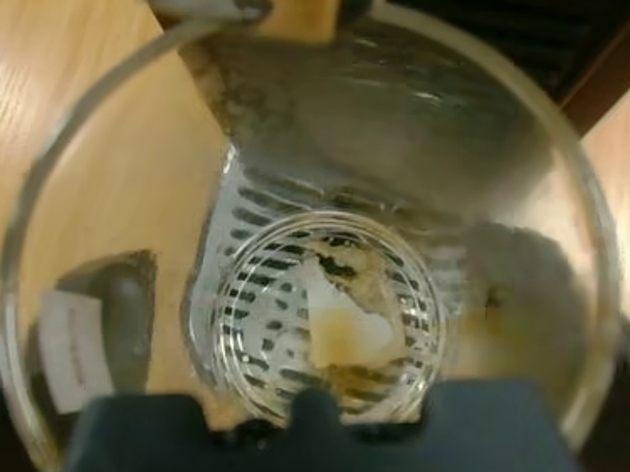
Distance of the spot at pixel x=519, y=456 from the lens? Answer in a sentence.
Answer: The z-distance from the camera to the spot at pixel x=519, y=456 is 5 cm.
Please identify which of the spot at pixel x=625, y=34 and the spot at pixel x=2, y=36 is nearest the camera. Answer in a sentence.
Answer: Of the spot at pixel x=2, y=36 and the spot at pixel x=625, y=34, the one nearer the lens is the spot at pixel x=625, y=34.
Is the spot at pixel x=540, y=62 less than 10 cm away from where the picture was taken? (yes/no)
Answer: Yes
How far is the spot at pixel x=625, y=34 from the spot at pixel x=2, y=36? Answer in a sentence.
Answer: The vector from the spot at pixel x=625, y=34 to the spot at pixel x=2, y=36 has a length of 22 cm.
